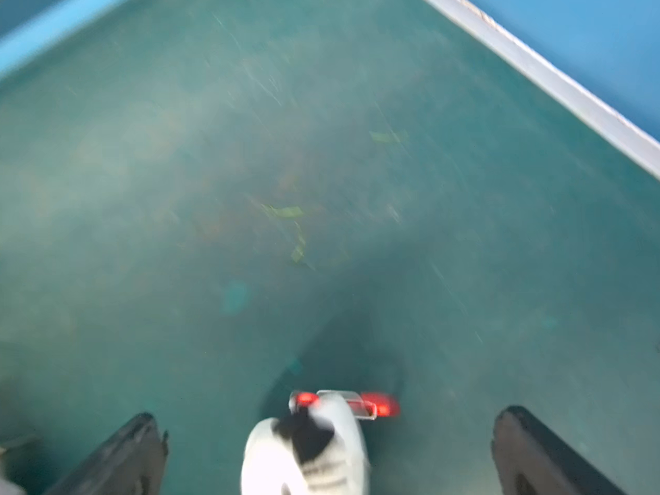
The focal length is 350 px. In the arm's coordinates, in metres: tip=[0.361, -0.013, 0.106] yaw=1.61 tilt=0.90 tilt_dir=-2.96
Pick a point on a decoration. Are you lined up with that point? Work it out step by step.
Decoration: at (303, 487)
Where the gripper would land if it went straight down: (349, 422)
Offset right in the picture ≈ -0.019 m
Offset up in the picture ≈ -0.023 m
Picture right, in the arm's axes = (cos(yaw), sin(yaw)) = (cos(1.61), sin(1.61)) = (-0.039, 0.999)
Picture up, in the arm's axes = (-sin(yaw), cos(yaw)) = (-0.999, -0.039)
Move = offset right × picture right + offset up × picture up = -0.019 × (-0.039, 0.999) + (-0.023) × (-0.999, -0.039) = (0.024, -0.018) m
New position = tip + move = (0.361, -0.013) + (0.024, -0.018) = (0.385, -0.031) m
Distance to move = √(0.024² + (-0.018)²) = 0.030 m
Lined up (within 0.02 m)? 0.030 ≥ 0.02, so no
